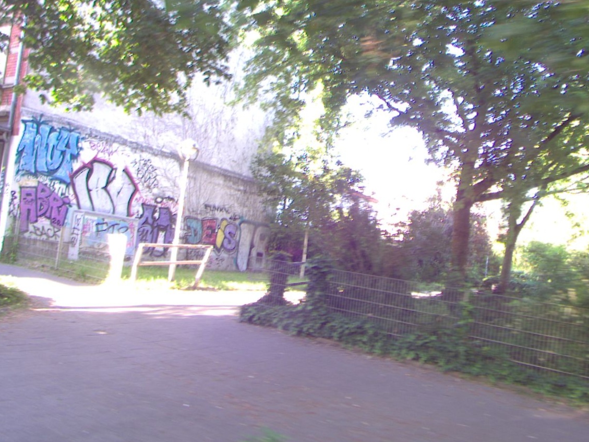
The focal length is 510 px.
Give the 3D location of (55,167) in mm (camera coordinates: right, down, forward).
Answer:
(-7050, -1509, 15604)

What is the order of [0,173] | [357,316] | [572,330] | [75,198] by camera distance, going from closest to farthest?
[572,330] → [357,316] → [0,173] → [75,198]

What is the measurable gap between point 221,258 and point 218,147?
4361mm

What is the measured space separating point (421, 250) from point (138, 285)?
23.0 feet

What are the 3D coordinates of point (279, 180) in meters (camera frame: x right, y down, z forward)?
(-0.61, -1.65, 21.90)

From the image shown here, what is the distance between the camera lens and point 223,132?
21191mm

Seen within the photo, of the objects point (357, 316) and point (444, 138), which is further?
point (444, 138)

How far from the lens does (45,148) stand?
603 inches

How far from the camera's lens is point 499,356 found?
676cm

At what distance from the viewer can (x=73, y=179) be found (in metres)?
16.0

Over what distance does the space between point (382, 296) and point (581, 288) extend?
10.4ft

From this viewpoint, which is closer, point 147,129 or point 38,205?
point 38,205

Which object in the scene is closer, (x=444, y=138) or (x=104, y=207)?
(x=444, y=138)

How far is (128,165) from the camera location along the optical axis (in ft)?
57.8

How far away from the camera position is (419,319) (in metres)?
8.53

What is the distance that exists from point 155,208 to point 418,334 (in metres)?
13.2

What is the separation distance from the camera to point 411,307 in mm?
8987

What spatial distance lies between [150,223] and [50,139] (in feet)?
14.3

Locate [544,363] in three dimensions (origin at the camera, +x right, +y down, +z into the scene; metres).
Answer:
(3.27, 1.80, 6.55)

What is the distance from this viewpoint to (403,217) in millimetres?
8796

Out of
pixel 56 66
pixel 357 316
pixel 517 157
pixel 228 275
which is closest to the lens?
pixel 56 66

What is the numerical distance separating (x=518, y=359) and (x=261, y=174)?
17.3 m

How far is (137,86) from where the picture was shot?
9.40 metres
